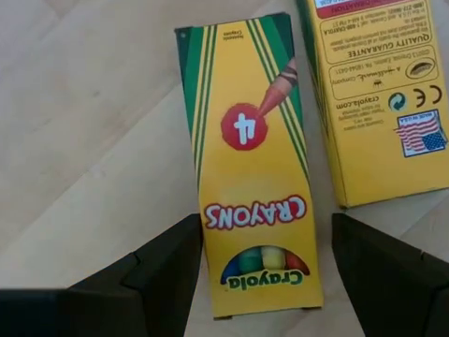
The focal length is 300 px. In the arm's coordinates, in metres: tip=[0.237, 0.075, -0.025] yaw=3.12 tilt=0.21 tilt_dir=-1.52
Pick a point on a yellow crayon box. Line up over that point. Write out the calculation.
Yellow crayon box: pixel (249, 160)
Where the gripper would land: (265, 224)
Gap right in the picture ~ -0.007 m
Gap up in the picture ~ 0.025 m
Picture right, in the arm's axes = (cos(yaw), sin(yaw)) = (cos(3.12), sin(3.12)) = (-1.000, 0.022)
Picture up, in the arm's axes = (-sin(yaw), cos(yaw)) = (-0.022, -1.000)
Move = gap right * picture right + gap up * picture up = -0.007 * (-1.000, 0.022) + 0.025 * (-0.022, -1.000) = (0.006, -0.025) m
New position = tip + move = (0.237, 0.075) + (0.006, -0.025) = (0.243, 0.050) m
Length of the move = sqrt(0.006**2 + (-0.025)**2) = 0.026 m
Lined up already (within 0.02 m)? 0.026 >= 0.02, so no
